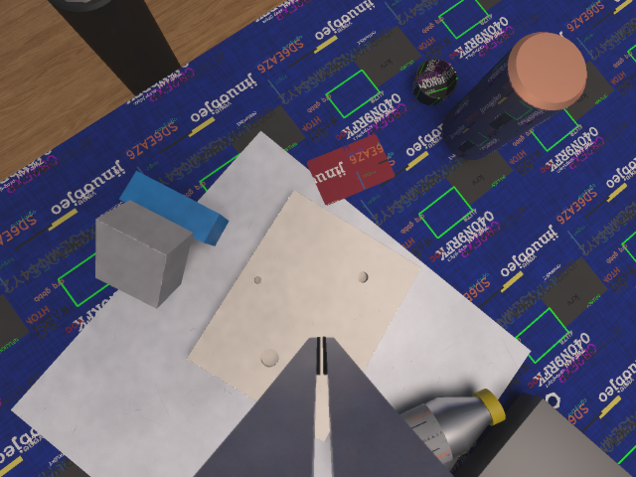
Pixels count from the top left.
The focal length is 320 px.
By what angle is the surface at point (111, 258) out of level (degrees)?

Approximately 41 degrees

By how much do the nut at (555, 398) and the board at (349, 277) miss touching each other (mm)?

Approximately 182 millimetres

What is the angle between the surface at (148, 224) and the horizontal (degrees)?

Approximately 49 degrees

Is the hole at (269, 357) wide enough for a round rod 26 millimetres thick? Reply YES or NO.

NO

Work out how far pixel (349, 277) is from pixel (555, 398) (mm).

Approximately 256 millimetres

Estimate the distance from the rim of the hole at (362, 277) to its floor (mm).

Approximately 9 millimetres

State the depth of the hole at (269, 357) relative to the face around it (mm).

Approximately 6 millimetres

